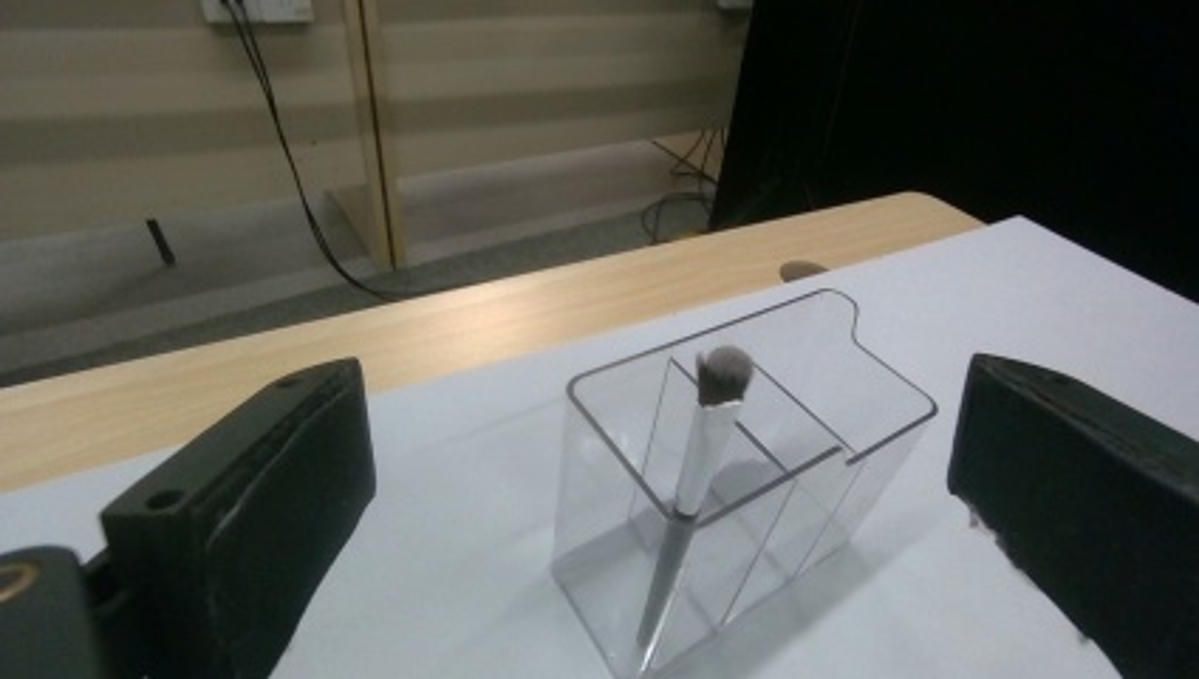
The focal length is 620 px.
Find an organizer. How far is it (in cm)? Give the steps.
Position in the image: (796, 411)
Opposite edges: (552, 571), (867, 350)
Size in pixels = √((867 - 552)² + (571 - 350)²) = 385 px
Actual size ≈ 15.1 cm
Depth = focal length · actual size / size in pixels = 620 · 15.1 / 385 = 24.3 cm
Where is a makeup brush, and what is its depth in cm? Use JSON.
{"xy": [725, 366], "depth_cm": 11.7}
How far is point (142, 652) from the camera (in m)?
0.056
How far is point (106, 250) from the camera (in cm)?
147.1
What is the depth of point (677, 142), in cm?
215.4
